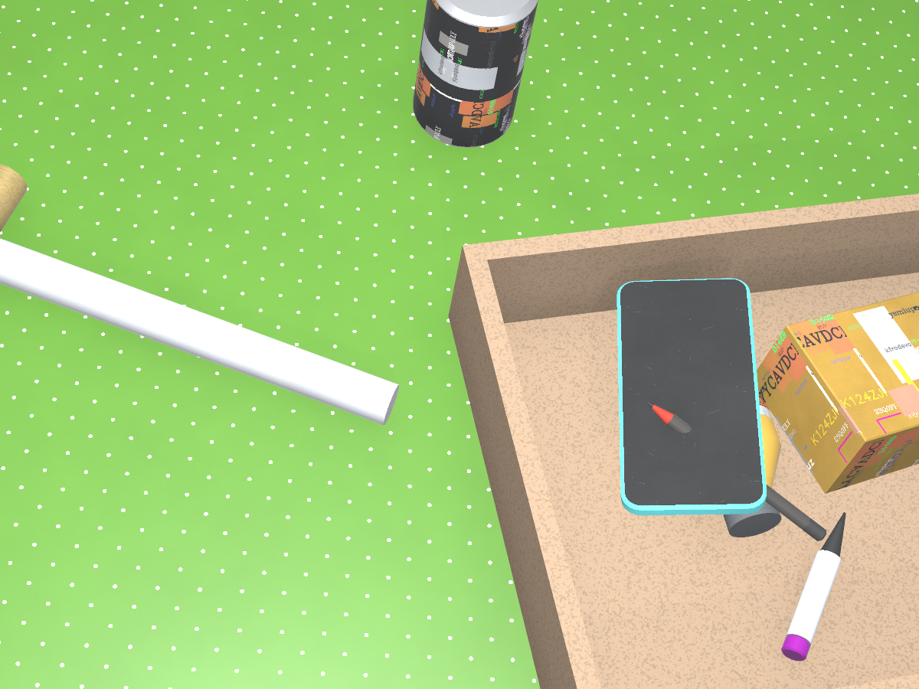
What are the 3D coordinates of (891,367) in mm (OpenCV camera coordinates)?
(235, 12, 905)

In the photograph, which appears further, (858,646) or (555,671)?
(858,646)

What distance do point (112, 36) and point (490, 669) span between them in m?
0.49

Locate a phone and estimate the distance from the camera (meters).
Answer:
(696, 382), 0.915 meters

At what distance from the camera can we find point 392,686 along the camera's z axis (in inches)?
34.72

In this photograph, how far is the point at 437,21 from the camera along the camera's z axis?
3.255ft

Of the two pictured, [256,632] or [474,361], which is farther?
[474,361]

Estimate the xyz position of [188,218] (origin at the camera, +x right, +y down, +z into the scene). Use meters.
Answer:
(-0.166, -0.077, 1.024)

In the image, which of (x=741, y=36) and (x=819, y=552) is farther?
(x=741, y=36)

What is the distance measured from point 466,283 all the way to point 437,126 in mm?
156

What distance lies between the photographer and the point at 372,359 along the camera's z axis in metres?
0.99

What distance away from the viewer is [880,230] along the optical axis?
1006 millimetres

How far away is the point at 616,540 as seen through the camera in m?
0.94

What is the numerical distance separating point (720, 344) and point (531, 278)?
0.385 ft

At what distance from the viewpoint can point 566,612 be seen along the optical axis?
2.736 feet

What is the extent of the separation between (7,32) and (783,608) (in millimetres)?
611

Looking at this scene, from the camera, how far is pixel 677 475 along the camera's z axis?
0.88 metres

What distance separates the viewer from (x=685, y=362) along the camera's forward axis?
3.033 feet
